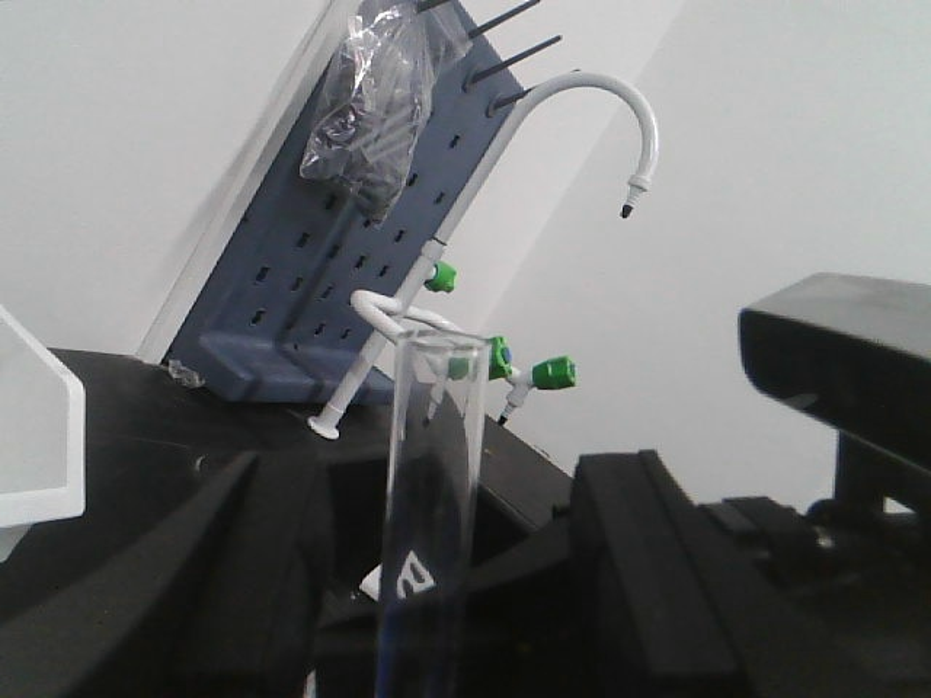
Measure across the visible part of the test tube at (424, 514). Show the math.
Actual size ≈ 1.7 cm
Edges: (386, 512), (473, 518)
Size in pixels = √((473 - 386)² + (518 - 512)²) = 87 px
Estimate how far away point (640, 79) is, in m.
1.478
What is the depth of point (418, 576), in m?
0.134
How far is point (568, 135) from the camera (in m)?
1.401
